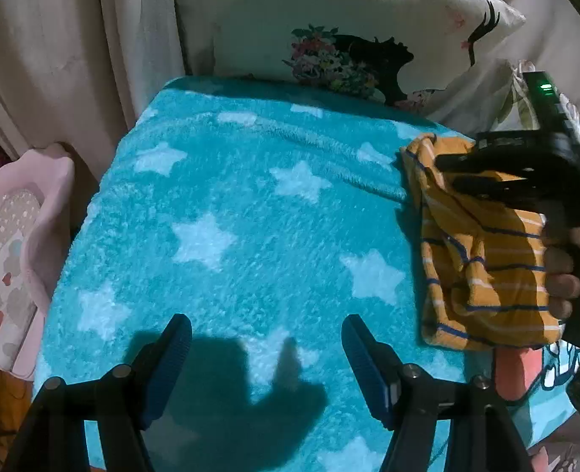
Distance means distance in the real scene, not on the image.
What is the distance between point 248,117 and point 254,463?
1.096 feet

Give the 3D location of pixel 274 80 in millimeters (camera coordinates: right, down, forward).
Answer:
(-18, -225, 328)

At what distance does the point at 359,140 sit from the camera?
30.2 cm

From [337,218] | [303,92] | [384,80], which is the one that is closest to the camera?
[337,218]

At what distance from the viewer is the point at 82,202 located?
583mm

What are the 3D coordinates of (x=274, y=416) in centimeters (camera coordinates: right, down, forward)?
(-0.9, 13.2, 15.8)

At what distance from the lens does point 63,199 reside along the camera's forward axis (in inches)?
16.00

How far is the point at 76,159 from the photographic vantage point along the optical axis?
0.470 metres

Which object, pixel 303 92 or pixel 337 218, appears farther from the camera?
pixel 303 92

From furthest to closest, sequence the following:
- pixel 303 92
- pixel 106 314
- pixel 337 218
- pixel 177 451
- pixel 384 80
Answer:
pixel 303 92, pixel 384 80, pixel 337 218, pixel 106 314, pixel 177 451

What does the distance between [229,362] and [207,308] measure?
0.046 metres

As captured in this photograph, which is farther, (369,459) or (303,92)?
(303,92)

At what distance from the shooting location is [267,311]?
19.6 cm

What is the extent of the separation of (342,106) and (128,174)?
0.287 metres

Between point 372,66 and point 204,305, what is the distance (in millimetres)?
322

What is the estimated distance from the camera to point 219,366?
17.1 centimetres

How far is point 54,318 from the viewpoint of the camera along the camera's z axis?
0.157m

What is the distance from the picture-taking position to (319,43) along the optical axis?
9.41 inches

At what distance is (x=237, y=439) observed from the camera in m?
0.145

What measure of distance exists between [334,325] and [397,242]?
0.105 m

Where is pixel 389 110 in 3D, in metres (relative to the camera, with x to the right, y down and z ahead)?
(0.154, -0.191, 0.343)

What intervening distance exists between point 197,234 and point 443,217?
22.2cm

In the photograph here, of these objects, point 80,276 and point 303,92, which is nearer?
point 80,276
